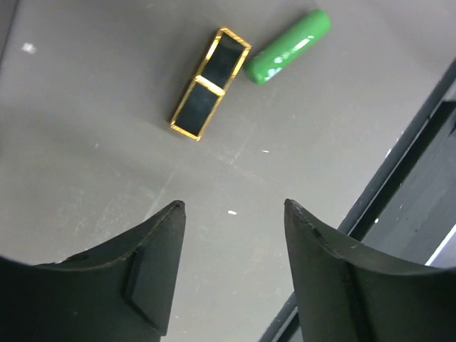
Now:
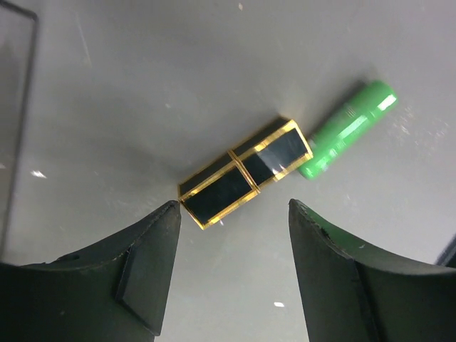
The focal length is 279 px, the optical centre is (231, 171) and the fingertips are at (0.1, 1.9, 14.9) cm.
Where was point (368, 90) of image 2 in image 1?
[309, 16]
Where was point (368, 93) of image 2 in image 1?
[310, 19]
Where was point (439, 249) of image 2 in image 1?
[366, 180]
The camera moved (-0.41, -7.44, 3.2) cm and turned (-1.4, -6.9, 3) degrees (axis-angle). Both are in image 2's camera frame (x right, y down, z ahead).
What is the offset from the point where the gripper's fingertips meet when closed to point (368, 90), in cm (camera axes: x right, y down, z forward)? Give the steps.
Match in image 1: (309, 16)
Lens distortion: small
Corrected for the turn = (309, 16) rotated by (1.4, 6.9, -3) degrees = (339, -5)
Shift in y = -5 − 90 = -95 px
Pixels from centre = -5 − 171 = -176 px
Depth = (focal length × move down − pixels from centre × move ahead) / shift = (279 × (-7.44) − (-176) × 3.2) / (-95) = (-2075.76 − (-563.2)) / (-95) = -1512.56 / (-95) = 15.9 cm
Right of the camera = (x − centre x) × depth / focal length = (368 − 231) × 15.9 / 279 = 7.8 cm
Down from the camera = (y − centre y) × depth / focal length = (90 − 171) × 15.9 / 279 = -4.6 cm
From the fingertips = (right, down, depth) − fingertips = (7.8, -4.6, 15.9) − (0.1, 1.9, 14.9) = (7.7, -6.5, 1.0) cm
Between the fingers? no
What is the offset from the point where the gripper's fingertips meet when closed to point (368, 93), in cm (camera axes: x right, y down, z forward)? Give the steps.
Match in image 1: (310, 19)
Lens distortion: small
Corrected for the turn = (310, 19) rotated by (1.4, 6.9, -3) degrees = (340, -2)
Shift in y = -2 − 93 = -95 px
Pixels from centre = -2 − 171 = -173 px
Depth = (focal length × move down − pixels from centre × move ahead) / shift = (279 × (-7.44) − (-173) × 3.2) / (-95) = (-2075.76 − (-553.6)) / (-95) = -1522.16 / (-95) = 16.0 cm
Right of the camera = (x − centre x) × depth / focal length = (368 − 231) × 16.0 / 279 = 7.9 cm
Down from the camera = (y − centre y) × depth / focal length = (93 − 171) × 16.0 / 279 = -4.5 cm
From the fingertips = (right, down, depth) − fingertips = (7.9, -4.5, 16.0) − (0.1, 1.9, 14.9) = (7.8, -6.4, 1.1) cm
Between the fingers? no
